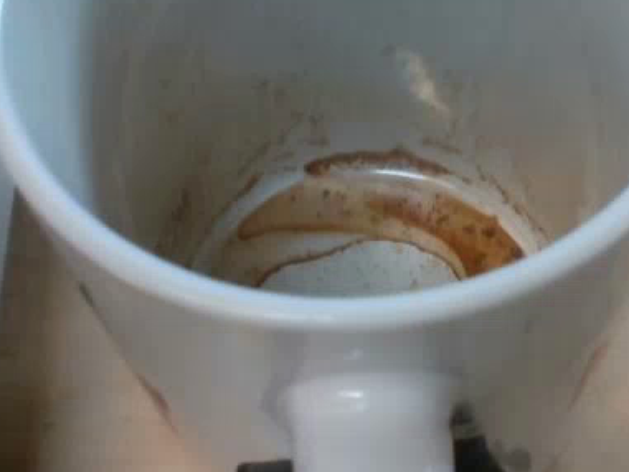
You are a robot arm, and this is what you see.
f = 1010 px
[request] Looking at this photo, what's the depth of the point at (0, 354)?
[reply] It's 20.1 centimeters away.
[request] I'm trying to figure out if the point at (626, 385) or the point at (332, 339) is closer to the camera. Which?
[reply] Should be the point at (332, 339).
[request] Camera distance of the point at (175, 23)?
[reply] Looks like 15.1 centimeters.
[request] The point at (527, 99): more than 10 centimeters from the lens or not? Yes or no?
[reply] yes
